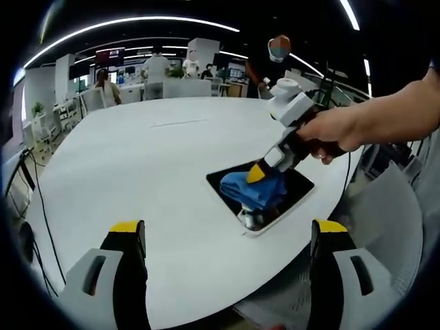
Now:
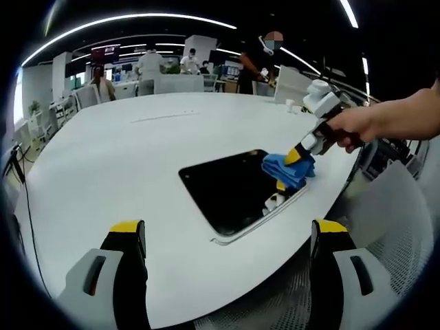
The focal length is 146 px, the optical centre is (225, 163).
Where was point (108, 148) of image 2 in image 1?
[127, 153]
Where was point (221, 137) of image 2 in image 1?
[236, 143]
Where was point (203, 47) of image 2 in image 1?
[207, 50]
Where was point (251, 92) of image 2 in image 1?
[256, 96]
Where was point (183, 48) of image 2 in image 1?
[186, 51]
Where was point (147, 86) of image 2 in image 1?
[153, 89]
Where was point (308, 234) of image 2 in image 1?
hidden
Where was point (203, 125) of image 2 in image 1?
[217, 131]
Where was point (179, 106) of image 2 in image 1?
[191, 111]
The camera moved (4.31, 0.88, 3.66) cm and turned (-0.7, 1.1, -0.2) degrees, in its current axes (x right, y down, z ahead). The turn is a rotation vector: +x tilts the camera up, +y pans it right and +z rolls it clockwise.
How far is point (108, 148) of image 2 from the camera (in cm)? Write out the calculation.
Match in image 1: (127, 153)
Lens distortion: too large to triangulate
Estimated depth ≈ 32.9 cm
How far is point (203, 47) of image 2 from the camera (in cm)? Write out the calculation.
Match in image 1: (207, 50)
Lens distortion: too large to triangulate
Estimated depth ≈ 391.5 cm
